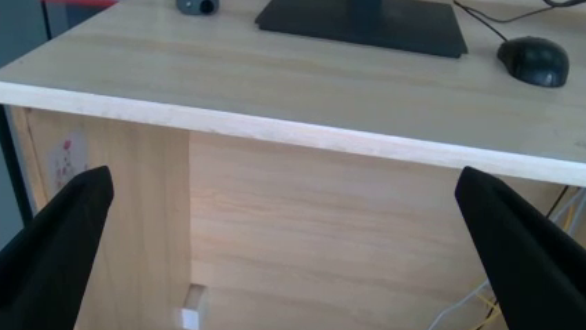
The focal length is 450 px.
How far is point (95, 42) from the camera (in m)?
0.412
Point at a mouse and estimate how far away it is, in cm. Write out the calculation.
Position in the image: (532, 57)
Endpoints: (497, 51), (568, 69)
Size in the image = √((568 − 497)² + (69 − 51)²) = 73 px
Actual size ≈ 6.8 cm
Depth = focal length × actual size ÷ size in the image = 450 × 6.8 ÷ 73 = 41.9 cm
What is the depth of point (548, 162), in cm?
29.8
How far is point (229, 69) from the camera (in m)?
0.381
